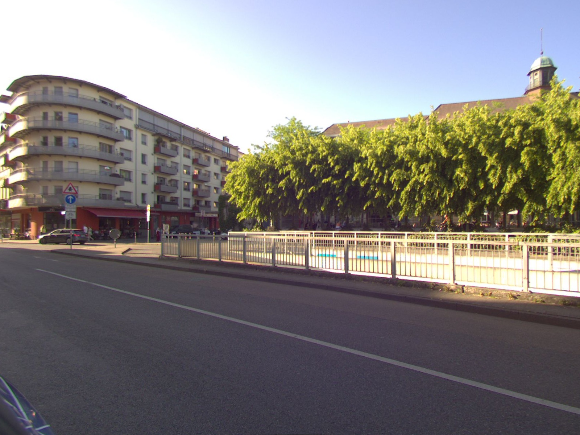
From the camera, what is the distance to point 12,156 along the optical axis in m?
44.0

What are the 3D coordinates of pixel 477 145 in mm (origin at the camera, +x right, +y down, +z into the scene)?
(9195, -3440, 17467)

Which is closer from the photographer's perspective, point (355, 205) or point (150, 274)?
point (150, 274)

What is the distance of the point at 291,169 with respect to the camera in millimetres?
23795

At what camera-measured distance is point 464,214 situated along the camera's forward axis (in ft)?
59.1

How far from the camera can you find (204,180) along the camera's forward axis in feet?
217

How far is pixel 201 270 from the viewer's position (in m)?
12.3

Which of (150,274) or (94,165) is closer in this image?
(150,274)

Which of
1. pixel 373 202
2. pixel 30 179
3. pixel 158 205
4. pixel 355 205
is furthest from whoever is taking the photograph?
pixel 158 205

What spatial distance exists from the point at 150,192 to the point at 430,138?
45.4m

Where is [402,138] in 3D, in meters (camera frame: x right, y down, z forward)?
(6.77, -4.59, 21.44)

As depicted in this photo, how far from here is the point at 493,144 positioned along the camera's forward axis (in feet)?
55.8

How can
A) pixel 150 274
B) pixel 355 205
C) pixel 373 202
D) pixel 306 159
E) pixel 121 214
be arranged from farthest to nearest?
pixel 121 214 > pixel 306 159 > pixel 355 205 > pixel 373 202 > pixel 150 274

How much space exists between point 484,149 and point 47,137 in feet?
149

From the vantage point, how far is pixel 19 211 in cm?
4702

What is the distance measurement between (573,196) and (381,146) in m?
9.48

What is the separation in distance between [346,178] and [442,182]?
632cm

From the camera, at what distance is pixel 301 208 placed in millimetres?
24132

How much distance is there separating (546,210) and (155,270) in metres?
16.7

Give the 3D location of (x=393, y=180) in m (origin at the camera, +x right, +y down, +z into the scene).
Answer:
(5.59, -1.94, 19.25)

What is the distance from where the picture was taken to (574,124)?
48.0 ft

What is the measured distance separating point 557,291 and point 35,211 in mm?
49616

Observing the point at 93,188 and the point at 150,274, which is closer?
the point at 150,274
